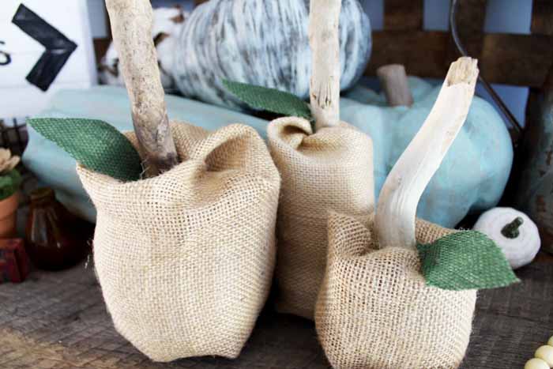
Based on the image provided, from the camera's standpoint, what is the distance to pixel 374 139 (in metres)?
0.66

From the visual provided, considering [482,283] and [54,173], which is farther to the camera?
[54,173]

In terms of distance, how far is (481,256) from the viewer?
1.21ft

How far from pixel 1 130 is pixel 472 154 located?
705 mm

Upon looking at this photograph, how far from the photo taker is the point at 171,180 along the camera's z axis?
41cm

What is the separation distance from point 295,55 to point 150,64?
0.29m

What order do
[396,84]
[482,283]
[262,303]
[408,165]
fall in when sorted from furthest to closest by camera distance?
[396,84] → [262,303] → [408,165] → [482,283]

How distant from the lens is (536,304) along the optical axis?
1.87ft

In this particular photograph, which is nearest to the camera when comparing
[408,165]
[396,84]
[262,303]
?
[408,165]

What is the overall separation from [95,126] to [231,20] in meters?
0.30

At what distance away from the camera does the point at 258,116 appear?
73cm

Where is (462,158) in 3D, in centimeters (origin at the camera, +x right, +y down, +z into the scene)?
(23, -3, 65)

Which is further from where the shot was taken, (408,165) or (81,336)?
(81,336)

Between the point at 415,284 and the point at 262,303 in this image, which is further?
the point at 262,303

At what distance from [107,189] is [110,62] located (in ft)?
1.70

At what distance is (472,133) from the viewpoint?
0.66 m

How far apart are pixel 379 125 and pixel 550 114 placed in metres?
0.24

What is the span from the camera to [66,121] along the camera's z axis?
44cm

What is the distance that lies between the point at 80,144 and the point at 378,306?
28 centimetres

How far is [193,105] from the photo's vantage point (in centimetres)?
71

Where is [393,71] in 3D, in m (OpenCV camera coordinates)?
(0.16, -0.16, 0.71)

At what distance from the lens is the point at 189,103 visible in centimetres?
73

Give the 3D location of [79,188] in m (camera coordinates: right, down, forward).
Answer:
(-0.27, 0.01, 0.70)
